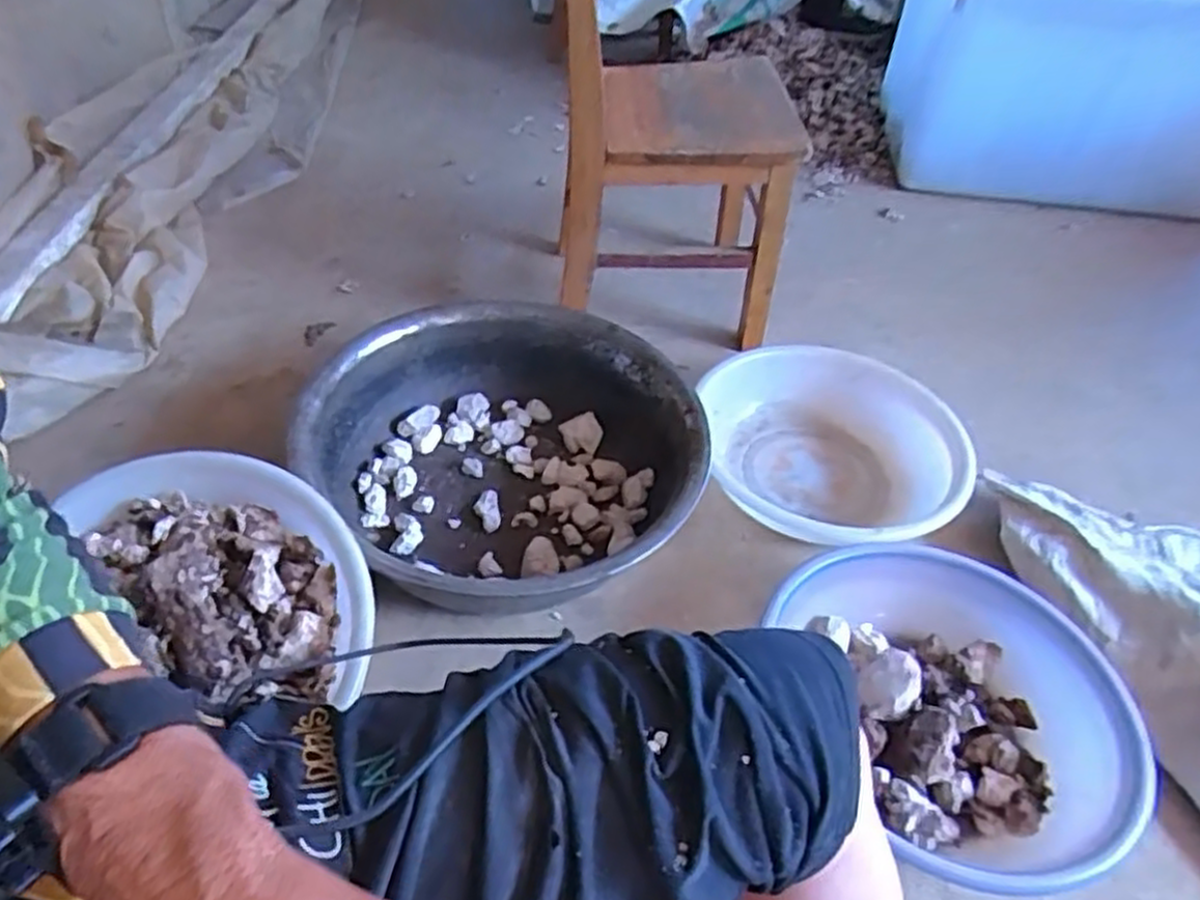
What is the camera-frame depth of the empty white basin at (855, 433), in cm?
96.4
